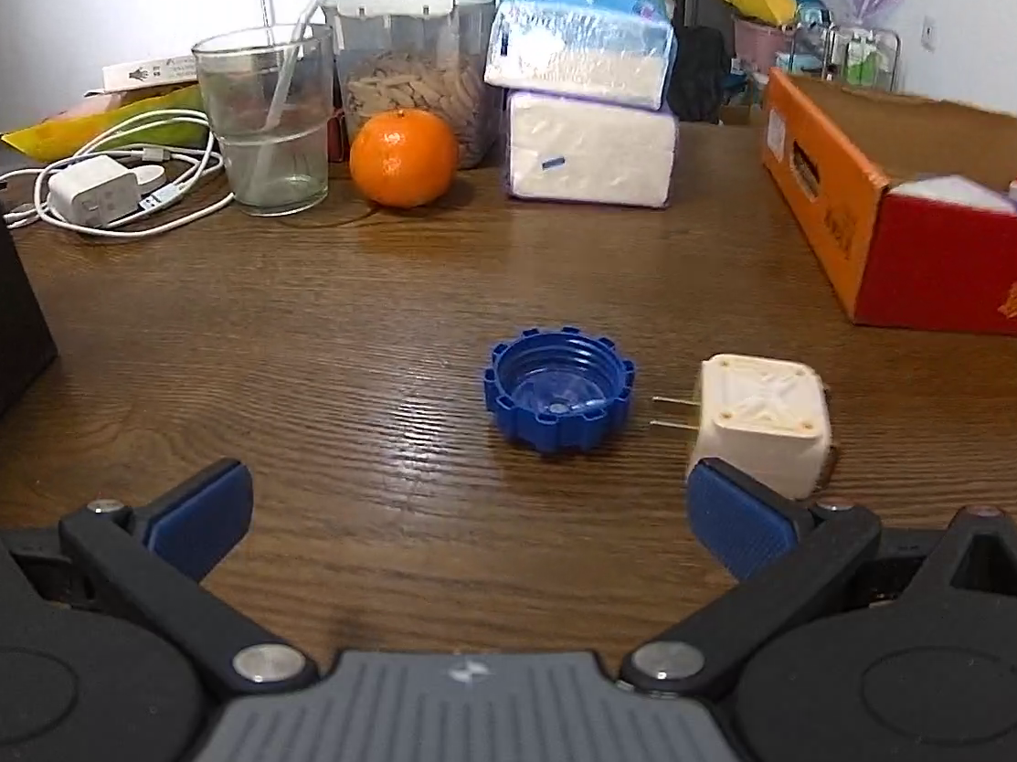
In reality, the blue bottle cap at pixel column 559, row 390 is 5.2 cm wide.
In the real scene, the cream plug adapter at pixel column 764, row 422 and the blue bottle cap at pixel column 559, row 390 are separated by 7.8 cm, point to point.
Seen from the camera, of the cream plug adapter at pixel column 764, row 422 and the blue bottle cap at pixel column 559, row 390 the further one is the blue bottle cap.
